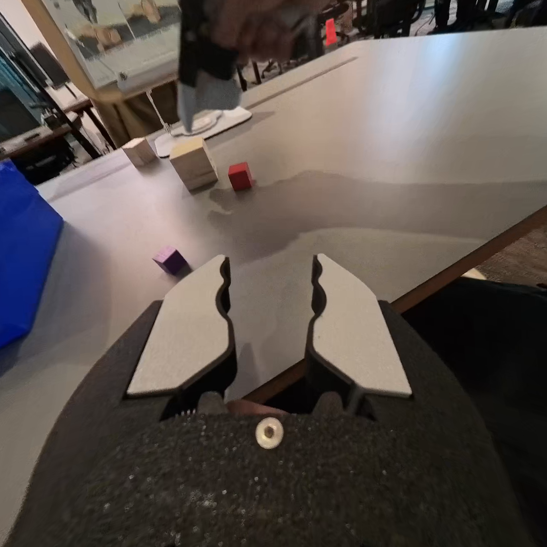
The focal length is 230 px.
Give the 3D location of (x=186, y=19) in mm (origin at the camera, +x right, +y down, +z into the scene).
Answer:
(-65, -189, 171)

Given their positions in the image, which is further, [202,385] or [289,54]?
[289,54]

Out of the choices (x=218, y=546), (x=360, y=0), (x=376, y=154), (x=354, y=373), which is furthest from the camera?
(x=360, y=0)

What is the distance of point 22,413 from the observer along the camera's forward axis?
18.2 cm

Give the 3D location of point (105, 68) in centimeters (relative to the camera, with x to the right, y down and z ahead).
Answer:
(-27.3, -33.2, 37.2)

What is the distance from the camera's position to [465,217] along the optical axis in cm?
19.0

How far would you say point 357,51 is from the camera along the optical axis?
2.073 ft

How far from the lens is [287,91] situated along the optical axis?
0.56 metres

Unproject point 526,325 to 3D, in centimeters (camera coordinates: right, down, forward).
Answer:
(28.2, 5.8, 25.6)

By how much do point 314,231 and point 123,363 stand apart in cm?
19.3

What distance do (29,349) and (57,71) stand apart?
346.2cm

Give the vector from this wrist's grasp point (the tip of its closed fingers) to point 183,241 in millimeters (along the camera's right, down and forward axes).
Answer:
(-106, -28, 131)

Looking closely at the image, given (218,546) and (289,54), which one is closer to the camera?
(218,546)

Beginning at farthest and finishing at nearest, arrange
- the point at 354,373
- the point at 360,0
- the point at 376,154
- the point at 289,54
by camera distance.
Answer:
the point at 360,0
the point at 376,154
the point at 289,54
the point at 354,373

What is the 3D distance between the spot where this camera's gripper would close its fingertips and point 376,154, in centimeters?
23.5

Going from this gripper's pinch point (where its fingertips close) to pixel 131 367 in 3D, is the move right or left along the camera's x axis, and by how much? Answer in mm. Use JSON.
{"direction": "left", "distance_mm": 40}

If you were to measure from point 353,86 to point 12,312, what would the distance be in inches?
25.09

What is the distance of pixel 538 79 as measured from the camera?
297 millimetres

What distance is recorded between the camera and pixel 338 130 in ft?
1.16

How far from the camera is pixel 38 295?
275 mm

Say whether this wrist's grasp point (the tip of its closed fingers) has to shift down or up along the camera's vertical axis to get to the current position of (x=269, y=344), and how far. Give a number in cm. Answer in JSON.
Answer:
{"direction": "down", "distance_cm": 6.1}

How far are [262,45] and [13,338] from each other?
0.38 metres

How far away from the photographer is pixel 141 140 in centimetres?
47.6

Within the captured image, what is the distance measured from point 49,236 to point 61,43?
0.985ft

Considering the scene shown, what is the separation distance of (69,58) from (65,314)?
16.14 inches

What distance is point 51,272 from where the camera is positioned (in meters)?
0.31

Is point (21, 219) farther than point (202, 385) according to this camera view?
Yes
